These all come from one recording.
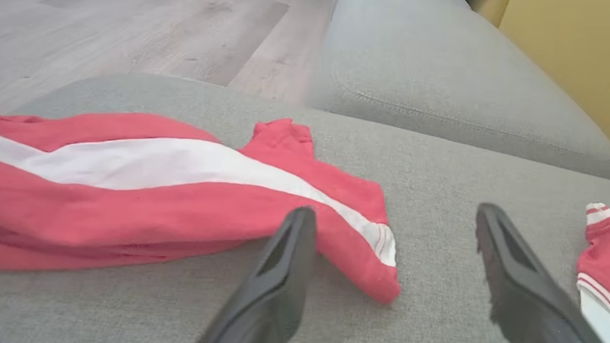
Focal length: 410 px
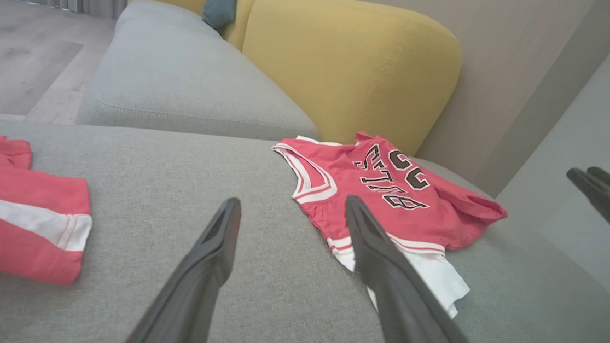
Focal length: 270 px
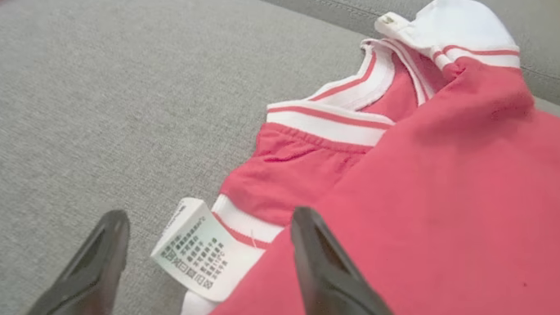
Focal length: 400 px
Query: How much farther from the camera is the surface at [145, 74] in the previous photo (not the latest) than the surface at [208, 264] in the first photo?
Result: 35.1 cm
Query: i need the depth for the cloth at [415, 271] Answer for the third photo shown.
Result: 15.3 cm
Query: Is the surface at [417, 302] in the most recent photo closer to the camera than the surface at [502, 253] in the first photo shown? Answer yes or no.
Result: no
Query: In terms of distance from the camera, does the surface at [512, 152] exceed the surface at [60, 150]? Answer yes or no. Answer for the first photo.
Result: yes
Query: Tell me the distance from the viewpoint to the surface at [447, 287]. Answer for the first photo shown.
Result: 24.6 cm
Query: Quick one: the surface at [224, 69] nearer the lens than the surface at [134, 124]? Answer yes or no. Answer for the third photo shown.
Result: no
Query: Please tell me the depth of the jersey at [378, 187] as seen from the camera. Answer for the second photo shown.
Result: 41.5 cm
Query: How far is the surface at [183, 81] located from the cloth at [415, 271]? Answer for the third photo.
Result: 14.9 cm
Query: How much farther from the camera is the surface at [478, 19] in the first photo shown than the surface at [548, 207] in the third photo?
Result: 113.1 cm
